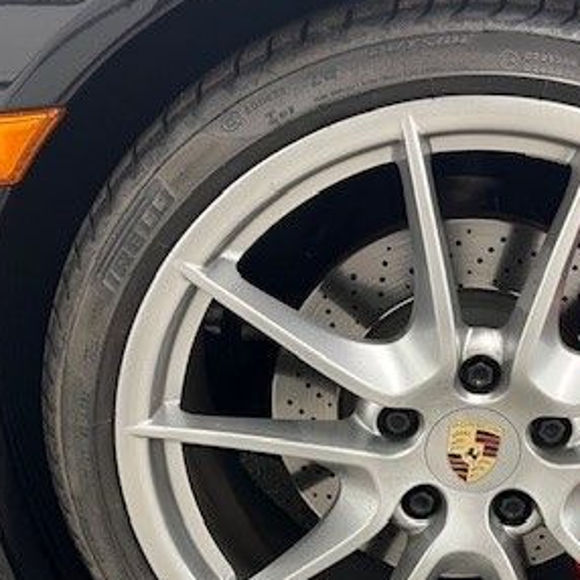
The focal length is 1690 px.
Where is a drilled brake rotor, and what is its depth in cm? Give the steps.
Location: (378, 317)
Edge pixels: (284, 463), (508, 224)
Span in pixels = sqrt((508 - 284)^2 + (463 - 224)^2) = 328 px
Physical span: about 28.5 cm
Distance = focal length * physical span / span in pixels = 1690 * 28.5 / 328 = 146.8 cm
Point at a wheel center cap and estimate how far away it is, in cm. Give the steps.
Location: (473, 451)
Edge pixels: (424, 453), (520, 449)
Span in pixels = sqrt((520 - 424)^2 + (453 - 449)^2) = 96 px
Physical span: about 7.6 cm
Distance = focal length * physical span / span in pixels = 1690 * 7.6 / 96 = 133.8 cm
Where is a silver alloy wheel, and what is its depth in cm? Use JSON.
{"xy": [499, 414], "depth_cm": 132.2}
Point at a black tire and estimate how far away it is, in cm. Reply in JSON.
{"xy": [441, 67], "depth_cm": 122.3}
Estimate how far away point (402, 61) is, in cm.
122.3
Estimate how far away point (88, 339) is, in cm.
127.5
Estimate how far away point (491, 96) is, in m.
1.23
